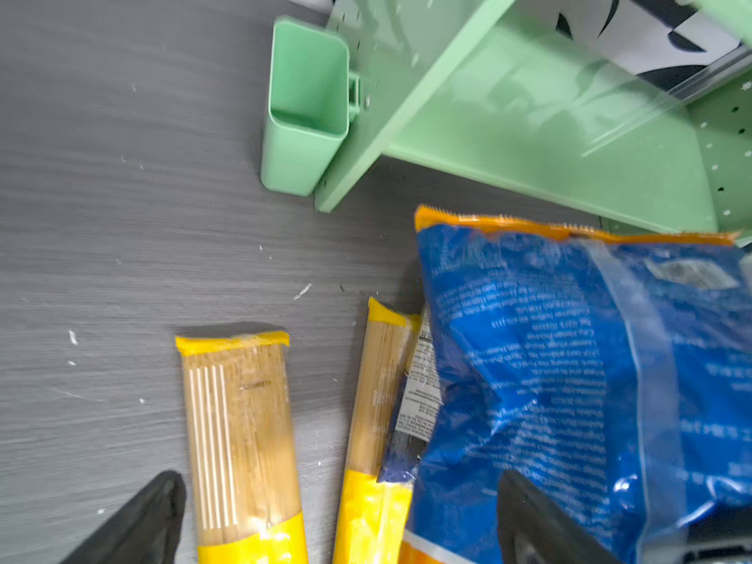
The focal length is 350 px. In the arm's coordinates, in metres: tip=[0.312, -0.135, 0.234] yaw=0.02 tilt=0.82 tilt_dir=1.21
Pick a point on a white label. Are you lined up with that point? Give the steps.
White label: pixel (421, 395)
Spot straight below the gripper: (239, 436)
Gap right in the picture: about 0.156 m
Gap up in the picture: about 0.028 m
Picture right, in the arm's axes = (cos(yaw), sin(yaw)) = (cos(0.02), sin(0.02)) = (1.000, 0.020)
Picture up, in the arm's axes = (-sin(yaw), cos(yaw)) = (-0.020, 1.000)
Move = gap right * picture right + gap up * picture up = 0.156 * (1.000, 0.020) + 0.028 * (-0.020, 1.000) = (0.155, 0.031) m
Target = tip + move = (0.312, -0.135) + (0.155, 0.031) = (0.467, -0.104) m
Length of the move = sqrt(0.155^2 + 0.031^2) = 0.158 m
Lined up (within 0.02 m)? 0.158 >= 0.02, so no
